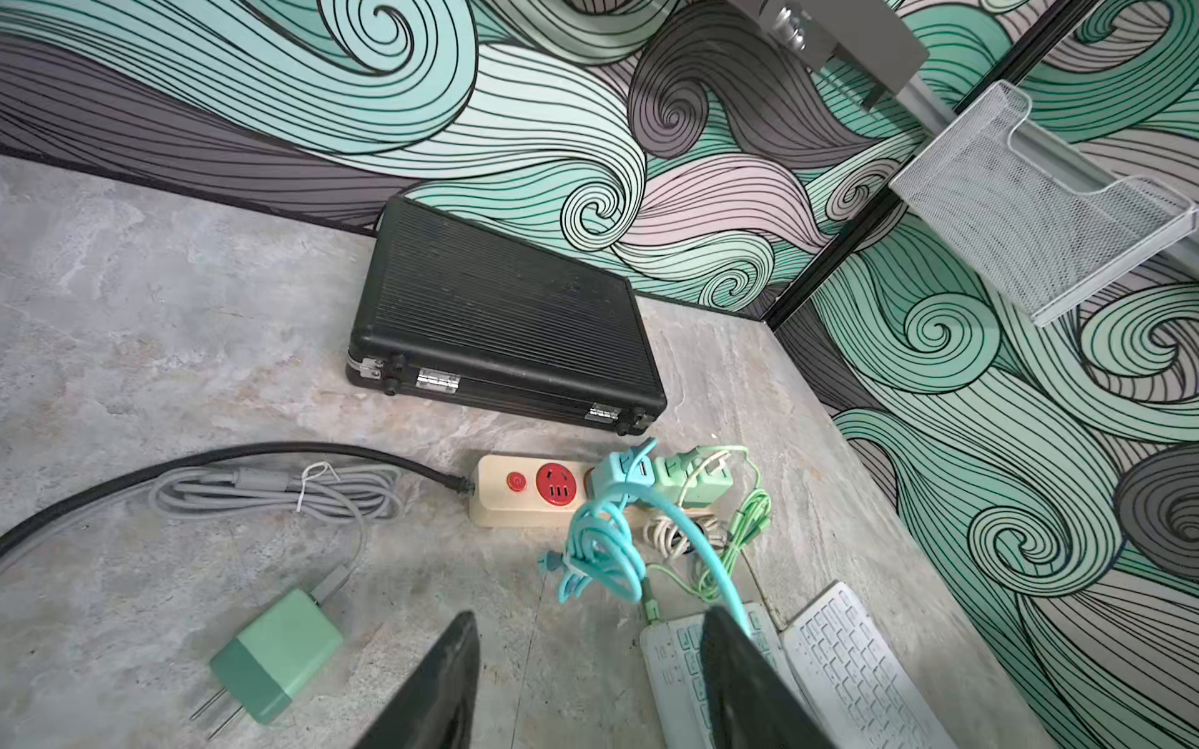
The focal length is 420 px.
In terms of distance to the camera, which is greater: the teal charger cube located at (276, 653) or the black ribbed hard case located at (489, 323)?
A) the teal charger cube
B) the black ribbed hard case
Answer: B
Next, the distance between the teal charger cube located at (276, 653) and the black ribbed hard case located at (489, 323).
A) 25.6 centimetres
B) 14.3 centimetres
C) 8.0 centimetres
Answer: A
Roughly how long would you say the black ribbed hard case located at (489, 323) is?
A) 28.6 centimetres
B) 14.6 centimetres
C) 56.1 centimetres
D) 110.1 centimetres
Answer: A
